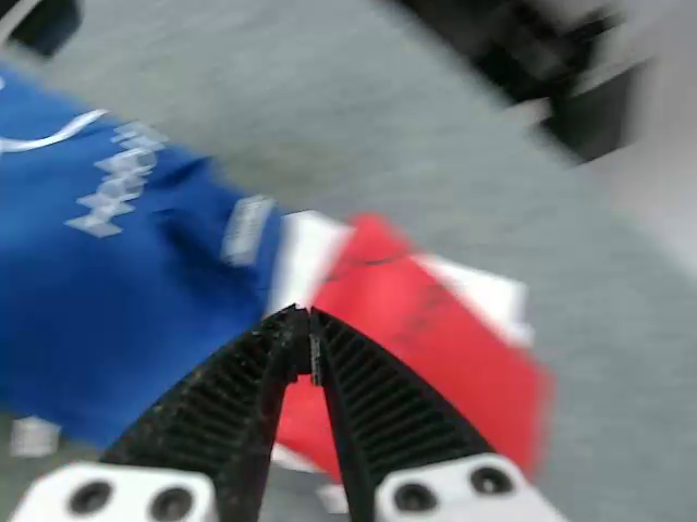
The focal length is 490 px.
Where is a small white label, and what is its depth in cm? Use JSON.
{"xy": [35, 437], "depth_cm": 23.7}
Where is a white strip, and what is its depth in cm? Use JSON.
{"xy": [71, 129], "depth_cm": 26.2}
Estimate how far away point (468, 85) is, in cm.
38.8
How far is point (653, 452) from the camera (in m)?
0.370
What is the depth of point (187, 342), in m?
0.256
